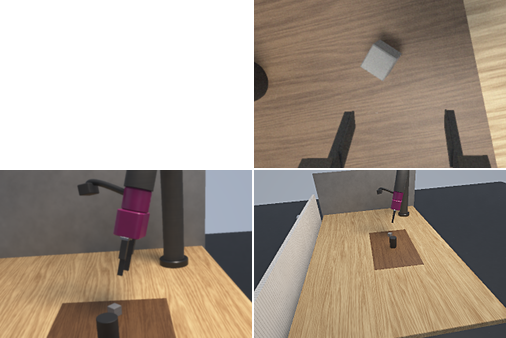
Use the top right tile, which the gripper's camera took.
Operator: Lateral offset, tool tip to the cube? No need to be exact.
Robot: Left: 18 millimetres.
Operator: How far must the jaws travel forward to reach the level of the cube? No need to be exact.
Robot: About 72 millimetres.
